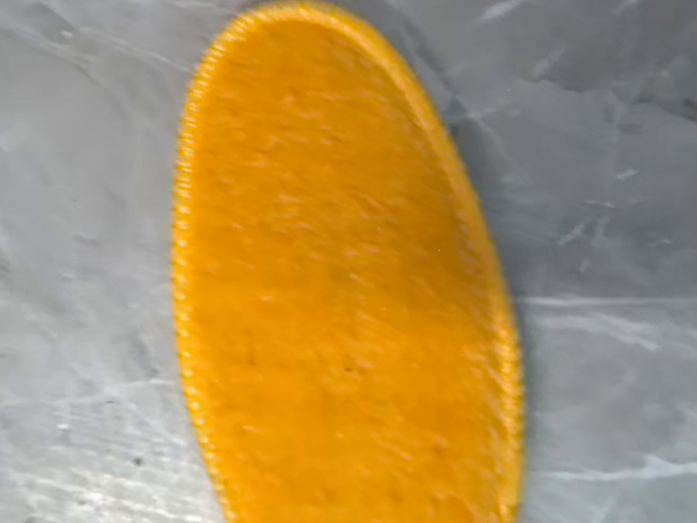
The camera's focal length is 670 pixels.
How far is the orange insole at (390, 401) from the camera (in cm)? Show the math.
Actual span ≈ 7.9 cm
Edges: (194, 420), (521, 389)
Span in pixels = √((521 - 194)² + (420 - 389)²) = 328 px
Depth = focal length × actual span / span in pixels = 670 × 7.9 / 328 = 16.1 cm
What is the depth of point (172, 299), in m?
0.168
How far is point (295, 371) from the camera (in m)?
0.158
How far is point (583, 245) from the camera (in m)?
0.157
